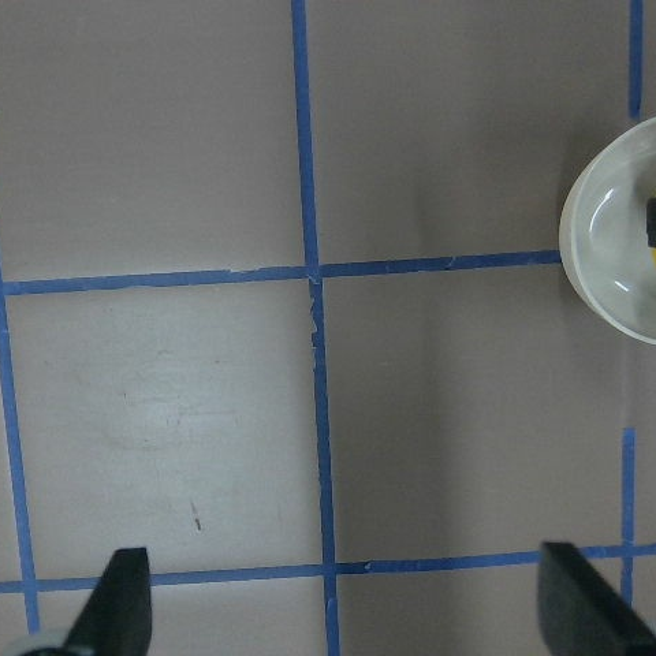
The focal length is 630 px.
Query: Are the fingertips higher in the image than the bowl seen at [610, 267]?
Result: no
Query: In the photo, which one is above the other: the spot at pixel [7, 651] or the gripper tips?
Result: the gripper tips
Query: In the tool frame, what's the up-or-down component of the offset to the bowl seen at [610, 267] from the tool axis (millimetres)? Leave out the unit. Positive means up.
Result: 69
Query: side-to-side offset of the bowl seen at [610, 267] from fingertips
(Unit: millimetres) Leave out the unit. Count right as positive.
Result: 227
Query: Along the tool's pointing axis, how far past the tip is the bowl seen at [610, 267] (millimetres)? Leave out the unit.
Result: 331
